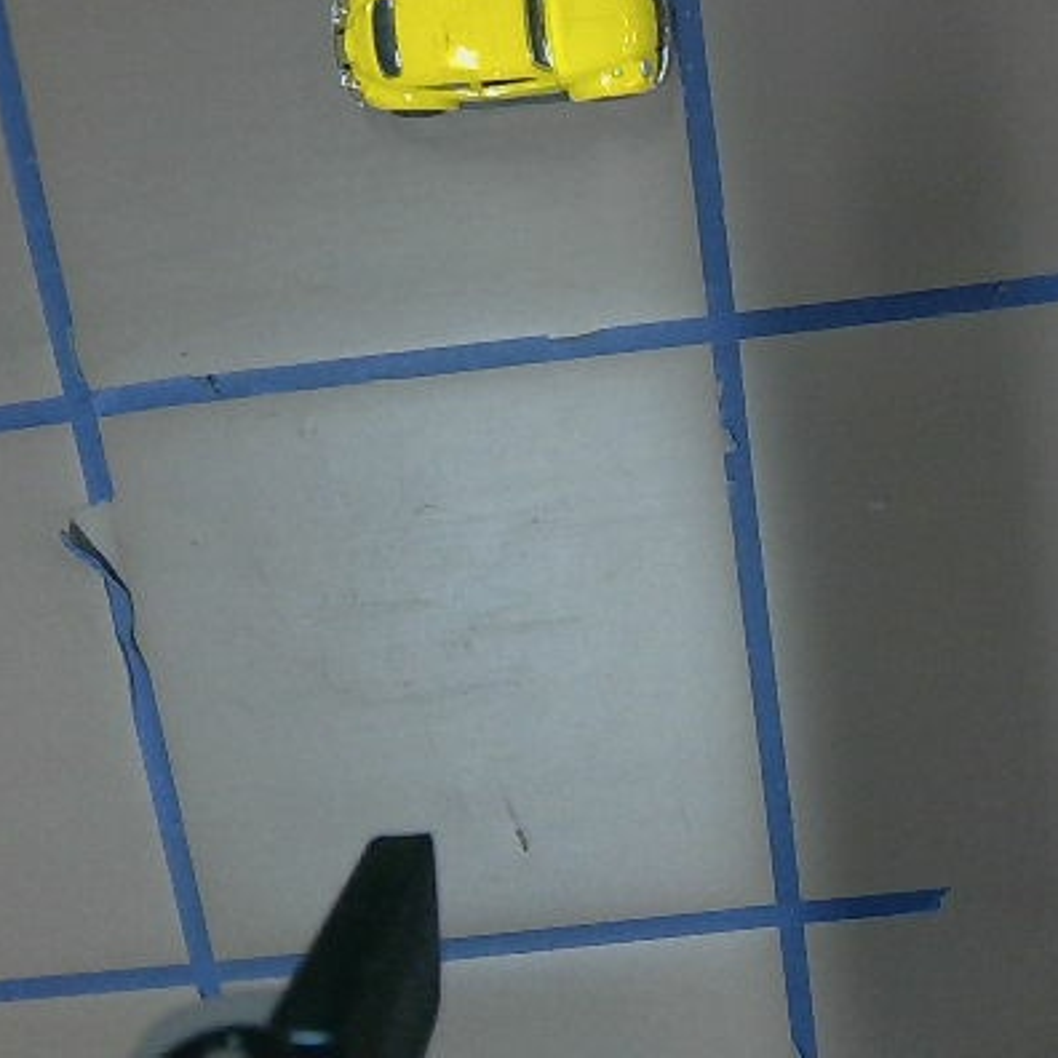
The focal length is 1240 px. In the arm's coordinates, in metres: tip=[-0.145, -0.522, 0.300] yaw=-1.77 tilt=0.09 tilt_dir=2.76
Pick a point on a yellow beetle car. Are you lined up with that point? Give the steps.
Yellow beetle car: at (498, 33)
Going straight down, the gripper lands at: (755, 417)
Offset right in the image ≈ -0.086 m
Offset up in the image ≈ 0.137 m
Image right, in the arm's axes = (cos(yaw), sin(yaw)) = (cos(-1.77), sin(-1.77)) = (-0.198, -0.980)
Image up, in the arm's axes = (-sin(yaw), cos(yaw)) = (0.980, -0.198)
Move = offset right × image right + offset up × image up = -0.086 × (-0.198, -0.980) + 0.137 × (0.980, -0.198) = (0.151, 0.057) m
Target = tip + move = (-0.145, -0.522) + (0.151, 0.057) = (0.006, -0.465) m
Distance to move = √(0.151² + 0.057²) = 0.161 m
Lined up (within 0.02 m)? 0.161 ≥ 0.02, so no
